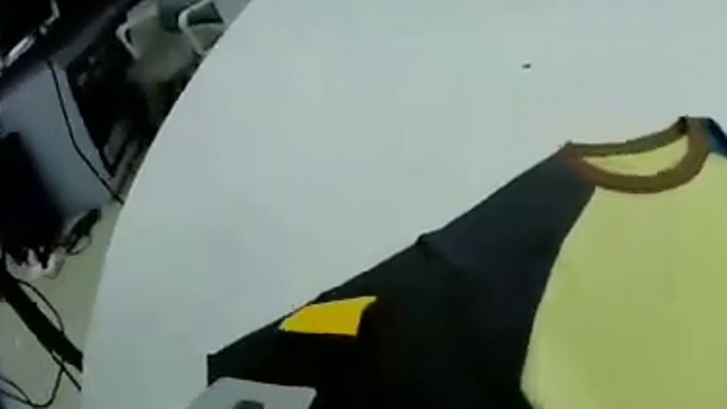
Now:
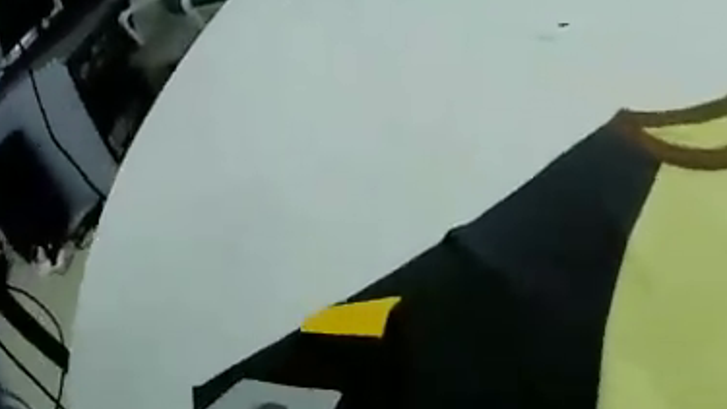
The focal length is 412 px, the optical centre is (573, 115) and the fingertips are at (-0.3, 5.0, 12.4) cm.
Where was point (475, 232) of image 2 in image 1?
[440, 239]
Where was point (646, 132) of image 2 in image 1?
[586, 161]
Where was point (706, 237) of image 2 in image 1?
[631, 249]
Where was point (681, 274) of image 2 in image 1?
[609, 280]
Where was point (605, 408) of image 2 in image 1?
[531, 377]
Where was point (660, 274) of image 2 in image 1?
[589, 279]
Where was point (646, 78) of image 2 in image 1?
[606, 109]
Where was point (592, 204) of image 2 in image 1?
[535, 220]
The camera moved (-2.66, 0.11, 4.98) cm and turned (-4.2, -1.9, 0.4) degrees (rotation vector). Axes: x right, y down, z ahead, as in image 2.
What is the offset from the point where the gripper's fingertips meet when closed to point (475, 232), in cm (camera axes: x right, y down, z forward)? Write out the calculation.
Match in image 1: (440, 239)
Lens distortion: too large to triangulate
Depth ≈ 20.8 cm
Right of the camera ≈ -5.2 cm
Down from the camera ≈ 6.2 cm
From the fingertips = (right, down, depth) - fingertips = (-5.2, 6.2, 20.8) - (-0.3, 5.0, 12.4) = (-4.9, 1.2, 8.4) cm
Between the fingers? no
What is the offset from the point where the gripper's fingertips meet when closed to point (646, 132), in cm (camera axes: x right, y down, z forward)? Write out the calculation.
Match in image 1: (586, 161)
Lens distortion: small
With the camera's turn undone = (586, 161) rotated by (4.2, 1.9, -0.4) degrees = (600, 131)
Shift in x = 600 - 646 = -46 px
Pixels from centre = 600 - 573 = 27 px
Depth = (focal length · move right - pixels from centre · move ahead) / shift = (412 · (-2.66) - 27 · 4.98) / (-46) = (-1095.92 - 134.46) / (-46) = -1230.38 / (-46) = 26.7 cm
Right of the camera = (x - centre x) · depth / focal length = (646 - 573) · 26.7 / 412 = 4.7 cm
Down from the camera = (y - centre y) · depth / focal length = (132 - 115) · 26.7 / 412 = 1.1 cm
From the fingertips = (right, down, depth) - fingertips = (4.7, 1.1, 26.7) - (-0.3, 5.0, 12.4) = (5.0, -3.9, 14.3) cm
Between the fingers? no
